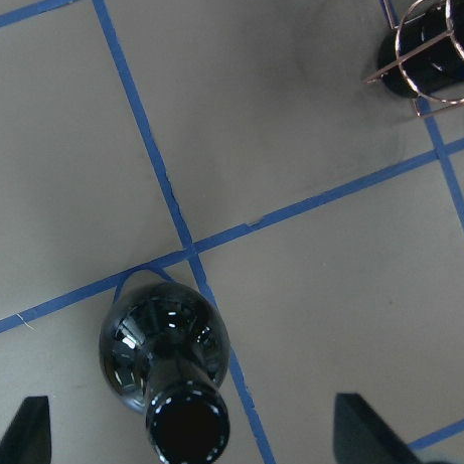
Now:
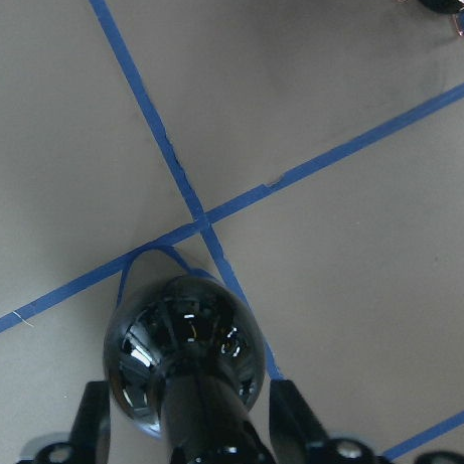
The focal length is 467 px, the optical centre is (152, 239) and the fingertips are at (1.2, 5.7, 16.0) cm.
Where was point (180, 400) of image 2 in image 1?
[161, 371]
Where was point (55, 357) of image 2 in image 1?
[50, 359]
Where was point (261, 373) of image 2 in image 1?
[223, 370]
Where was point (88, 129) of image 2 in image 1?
[99, 162]
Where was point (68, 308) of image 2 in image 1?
[66, 315]
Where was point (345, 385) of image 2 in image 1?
[306, 408]
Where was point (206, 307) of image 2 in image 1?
[187, 308]
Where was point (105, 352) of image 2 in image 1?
[100, 343]
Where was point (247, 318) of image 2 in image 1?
[219, 324]
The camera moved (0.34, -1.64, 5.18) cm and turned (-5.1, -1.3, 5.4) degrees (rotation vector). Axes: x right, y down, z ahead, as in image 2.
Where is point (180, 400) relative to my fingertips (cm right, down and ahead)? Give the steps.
Match in image 1: (161, 371)
Lens distortion: small
With the camera's turn undone = (161, 371) rotated by (5.1, 1.3, -5.4) degrees = (182, 325)
Parallax in y = 325 - 400 = -75 px
Pixels from centre = 325 - 239 = 86 px
Depth = (focal length × move down - pixels from centre × move ahead) / parallax = (467 × (-1.64) - 86 × 5.18) / (-75) = (-765.88 - 445.48) / (-75) = -1211.36 / (-75) = 16.2 cm
Right of the camera = (x - centre x) × depth / focal length = (180 - 152) × 16.2 / 467 = 1.0 cm
Down from the camera = (y - centre y) × depth / focal length = (400 - 239) × 16.2 / 467 = 5.6 cm
Offset = (right, down, depth) - fingertips = (1.0, 5.6, 16.2) - (1.2, 5.7, 16.0) = (-0.2, -0.1, 0.2) cm
Would closing now pinch that exact spot? yes
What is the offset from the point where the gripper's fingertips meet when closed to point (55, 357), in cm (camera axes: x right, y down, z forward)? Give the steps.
Match in image 1: (50, 359)
Lens distortion: small
With the camera's turn undone = (50, 359) rotated by (5.1, 1.3, -5.4) degrees = (72, 323)
Parallax in y = 323 - 357 = -34 px
Pixels from centre = 323 - 239 = 84 px
Depth = (focal length × move down - pixels from centre × move ahead) / parallax = (467 × (-1.64) - 84 × 5.18) / (-34) = (-765.88 - 435.12) / (-34) = -1201 / (-34) = 35.3 cm
Right of the camera = (x - centre x) × depth / focal length = (55 - 152) × 35.3 / 467 = -7.3 cm
Down from the camera = (y - centre y) × depth / focal length = (357 - 239) × 35.3 / 467 = 8.9 cm
Offset = (right, down, depth) - fingertips = (-7.3, 8.9, 35.3) - (1.2, 5.7, 16.0) = (-8.5, 3.2, 19.3) cm
Would closing now pinch that exact spot? no
